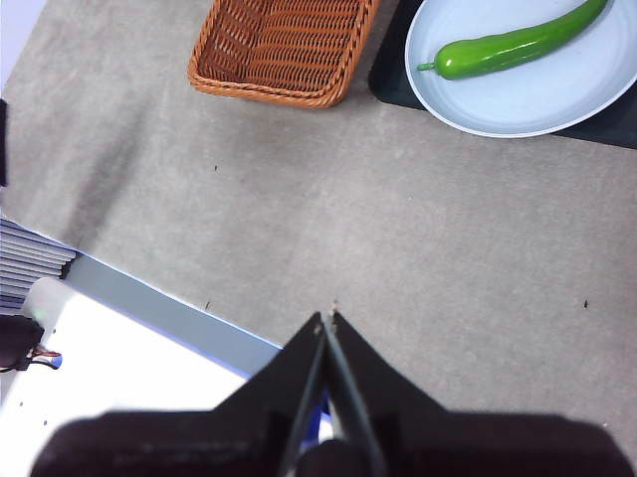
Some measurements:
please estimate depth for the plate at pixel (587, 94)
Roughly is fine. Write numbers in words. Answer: Thirty-seven centimetres
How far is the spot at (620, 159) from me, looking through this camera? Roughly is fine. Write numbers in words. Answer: Thirty-six centimetres
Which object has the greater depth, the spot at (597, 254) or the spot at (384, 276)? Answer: The spot at (384, 276)
